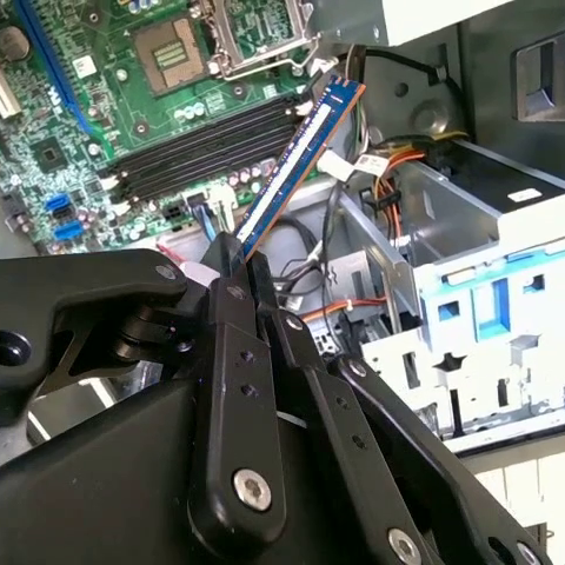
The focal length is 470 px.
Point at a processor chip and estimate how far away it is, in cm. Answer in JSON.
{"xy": [166, 47], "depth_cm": 31.3}
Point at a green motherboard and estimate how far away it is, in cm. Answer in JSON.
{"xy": [133, 58], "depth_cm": 31.7}
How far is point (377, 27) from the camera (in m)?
0.200
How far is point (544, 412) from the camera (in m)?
0.289
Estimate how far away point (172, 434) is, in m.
0.075
